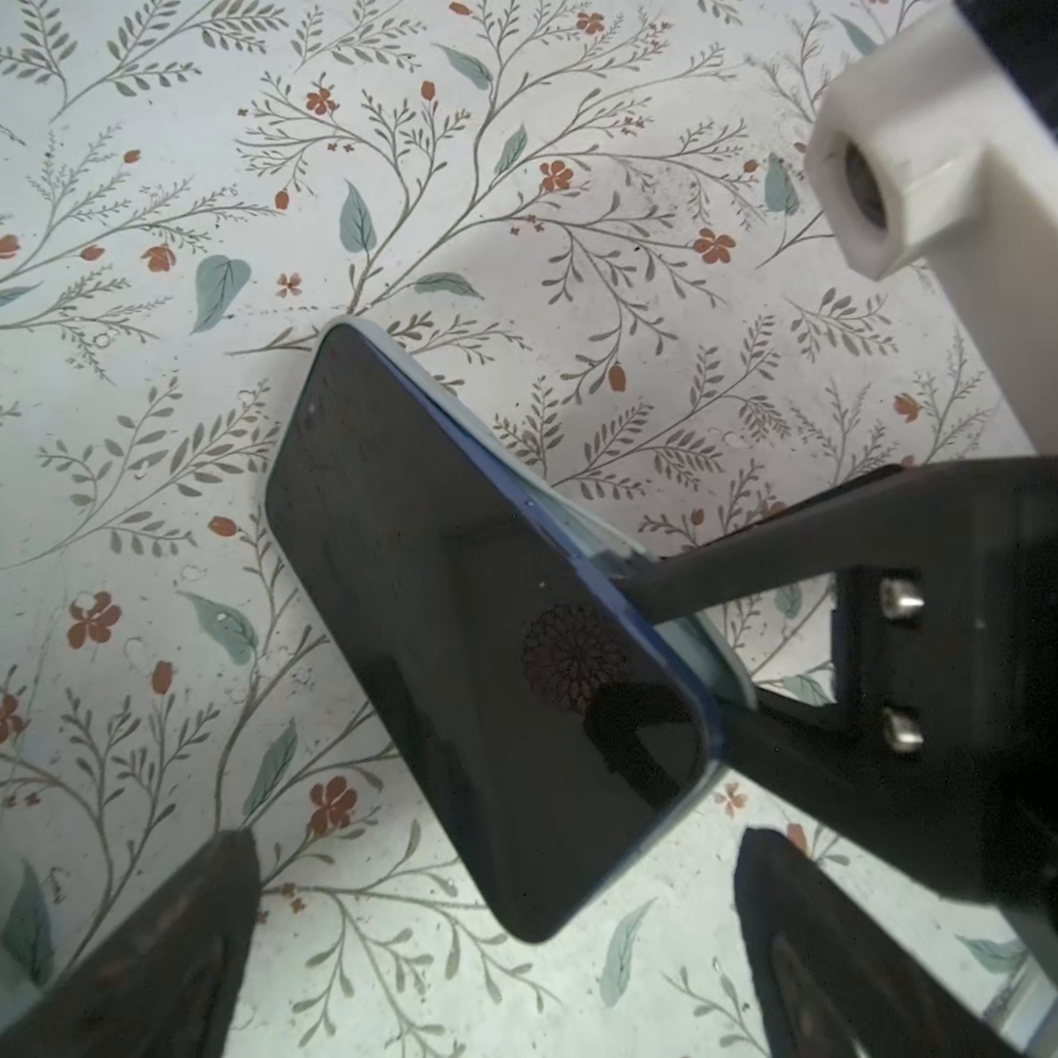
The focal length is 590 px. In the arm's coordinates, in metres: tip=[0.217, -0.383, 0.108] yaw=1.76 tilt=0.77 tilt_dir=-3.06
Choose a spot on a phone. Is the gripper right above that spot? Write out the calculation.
Phone: pixel (550, 718)
Spot straight below the gripper: (469, 820)
Offset right in the picture ≈ 0.015 m
Offset up in the picture ≈ 0.022 m
Picture right, in the arm's axes = (cos(yaw), sin(yaw)) = (cos(1.76), sin(1.76)) = (-0.188, 0.982)
Picture up, in the arm's axes = (-sin(yaw), cos(yaw)) = (-0.982, -0.188)
Move = offset right × picture right + offset up × picture up = 0.015 × (-0.188, 0.982) + 0.022 × (-0.982, -0.188) = (-0.024, 0.011) m
Goal = tip + move = (0.217, -0.383) + (-0.024, 0.011) = (0.193, -0.372) m
Length of the move = √((-0.024)² + 0.011²) = 0.026 m
Lined up (within 0.02 m)? 0.026 ≥ 0.02, so no
